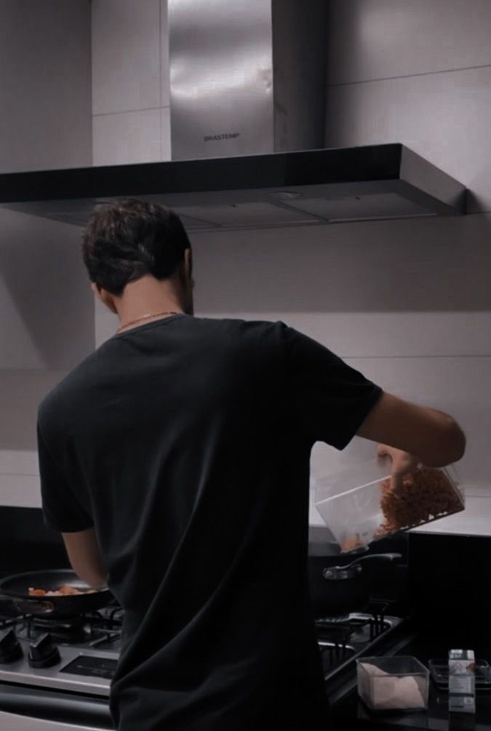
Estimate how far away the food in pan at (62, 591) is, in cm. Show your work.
Edges: (28, 593), (94, 589)
Actual span ~ 12.4 cm
Span in the image = sqrt((94 - 28)**2 + (593 - 589)**2) = 66 px
Focal length ~ 1040 px
Distance = focal length * actual span / span in the image = 1040 * 12.4 / 66 = 195.4 cm
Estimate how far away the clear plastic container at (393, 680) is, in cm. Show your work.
Edges: (356, 683), (429, 683)
Actual span ~ 10.3 cm
Span in the image = 429 - 356 = 73 px
Distance = focal length * actual span / span in the image = 1040 * 10.3 / 73 = 146.7 cm
